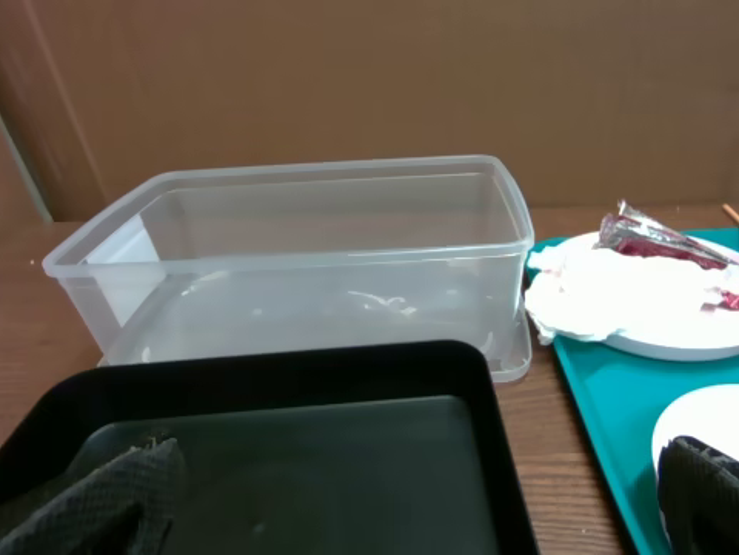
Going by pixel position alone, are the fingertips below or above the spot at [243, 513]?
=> above
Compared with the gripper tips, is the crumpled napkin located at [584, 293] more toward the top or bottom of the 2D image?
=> top
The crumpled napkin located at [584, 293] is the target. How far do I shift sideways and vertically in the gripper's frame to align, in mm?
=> 118 millimeters right and 98 millimeters down
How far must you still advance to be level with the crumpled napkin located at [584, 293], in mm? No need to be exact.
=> 254 millimeters
